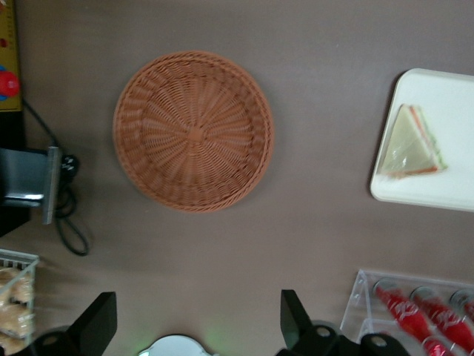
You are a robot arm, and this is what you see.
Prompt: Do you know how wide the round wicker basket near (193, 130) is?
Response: 11.4 inches

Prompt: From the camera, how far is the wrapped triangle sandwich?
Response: 23.3 inches

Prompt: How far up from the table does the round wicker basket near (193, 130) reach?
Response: 2.3 inches

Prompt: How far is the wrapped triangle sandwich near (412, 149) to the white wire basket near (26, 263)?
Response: 34.1 inches

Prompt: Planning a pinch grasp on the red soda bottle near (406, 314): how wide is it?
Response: 2.0 inches

